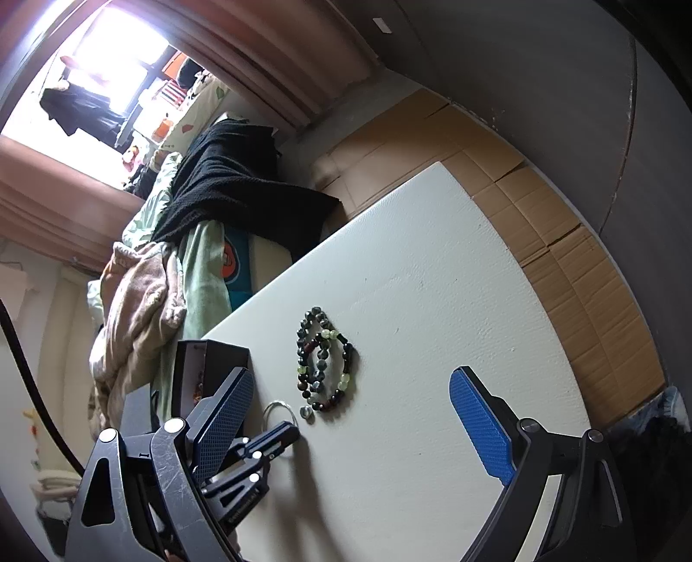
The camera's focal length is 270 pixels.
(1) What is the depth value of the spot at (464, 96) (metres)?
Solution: Looks like 0.655 m.
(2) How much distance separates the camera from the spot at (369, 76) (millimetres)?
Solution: Approximately 1095 mm.
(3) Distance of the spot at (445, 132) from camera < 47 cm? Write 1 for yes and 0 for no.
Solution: 0
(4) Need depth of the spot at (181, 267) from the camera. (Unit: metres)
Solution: 0.562 m from the camera.
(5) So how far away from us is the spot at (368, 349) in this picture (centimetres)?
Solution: Looks like 21.5 cm.
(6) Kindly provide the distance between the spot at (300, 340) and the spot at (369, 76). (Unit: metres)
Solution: 1.527 m
